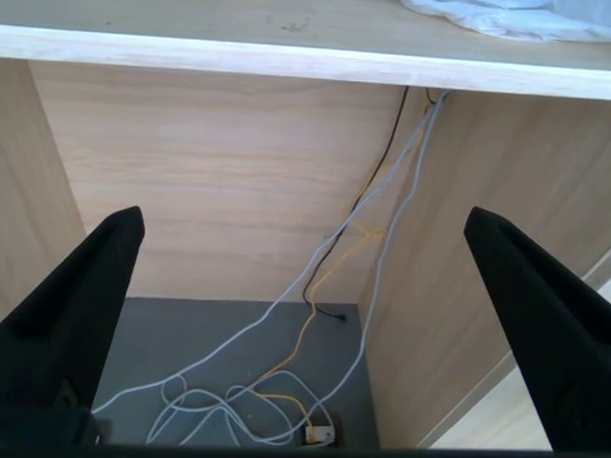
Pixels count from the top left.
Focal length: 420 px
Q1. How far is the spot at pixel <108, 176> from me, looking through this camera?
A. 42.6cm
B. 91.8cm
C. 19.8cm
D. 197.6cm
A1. B

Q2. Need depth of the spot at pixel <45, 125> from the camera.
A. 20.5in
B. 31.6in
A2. B

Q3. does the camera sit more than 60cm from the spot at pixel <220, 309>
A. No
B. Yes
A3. B

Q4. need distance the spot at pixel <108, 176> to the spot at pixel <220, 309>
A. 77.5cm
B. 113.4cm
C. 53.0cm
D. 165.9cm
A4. C

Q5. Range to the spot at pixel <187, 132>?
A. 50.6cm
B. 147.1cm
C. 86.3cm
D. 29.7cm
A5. C

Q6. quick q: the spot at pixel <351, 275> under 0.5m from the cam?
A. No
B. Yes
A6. A

